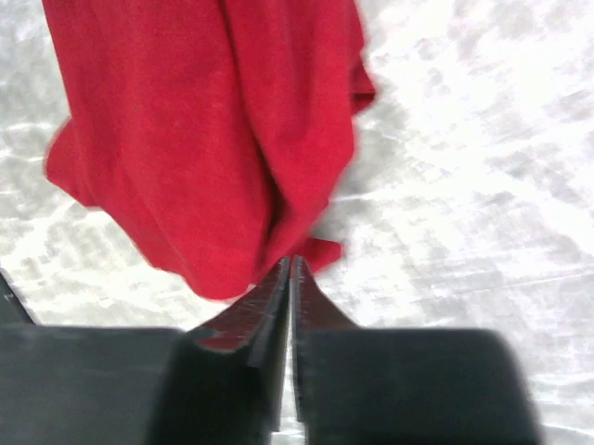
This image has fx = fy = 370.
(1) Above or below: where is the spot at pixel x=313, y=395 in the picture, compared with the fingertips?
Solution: below
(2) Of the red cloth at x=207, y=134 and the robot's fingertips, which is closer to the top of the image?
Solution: the red cloth at x=207, y=134
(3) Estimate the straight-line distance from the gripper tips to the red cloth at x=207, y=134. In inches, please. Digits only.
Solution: 3.8
